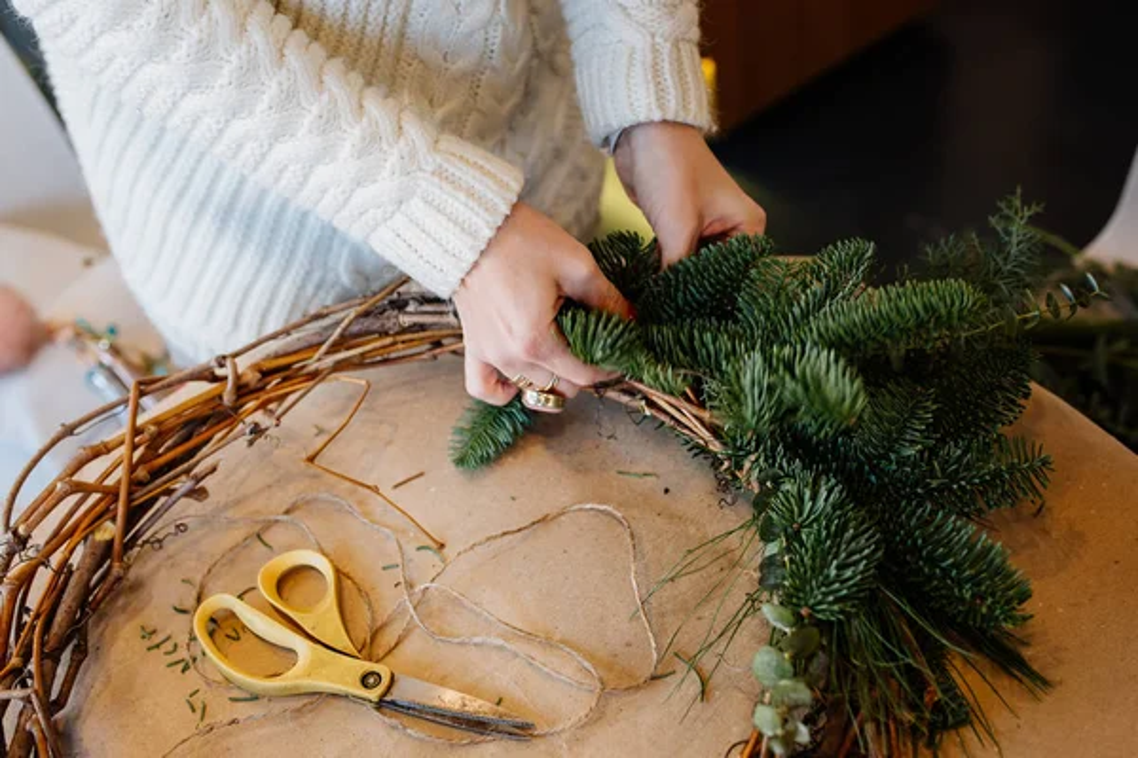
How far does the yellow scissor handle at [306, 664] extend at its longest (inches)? 4.3 inches
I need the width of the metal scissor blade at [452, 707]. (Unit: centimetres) 1.8 centimetres
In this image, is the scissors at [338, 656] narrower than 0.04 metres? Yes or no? No
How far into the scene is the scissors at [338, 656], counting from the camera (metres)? 0.735 metres
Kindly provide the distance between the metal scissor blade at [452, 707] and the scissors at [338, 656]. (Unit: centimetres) 7.1 centimetres
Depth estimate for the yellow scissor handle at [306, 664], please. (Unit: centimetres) 73.2 centimetres
